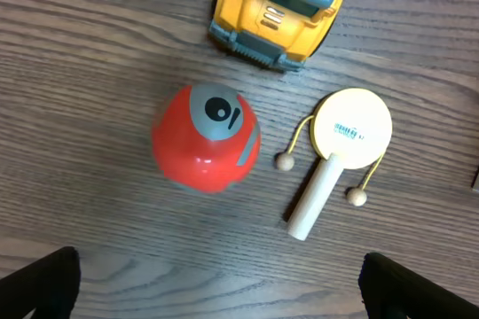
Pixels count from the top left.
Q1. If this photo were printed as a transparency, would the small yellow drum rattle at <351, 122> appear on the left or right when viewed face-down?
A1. left

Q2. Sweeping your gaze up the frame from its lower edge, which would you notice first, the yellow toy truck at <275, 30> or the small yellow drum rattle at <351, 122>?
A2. the small yellow drum rattle

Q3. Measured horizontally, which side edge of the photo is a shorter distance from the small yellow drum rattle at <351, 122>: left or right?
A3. right

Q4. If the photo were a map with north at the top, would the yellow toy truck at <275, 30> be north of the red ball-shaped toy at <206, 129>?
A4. yes

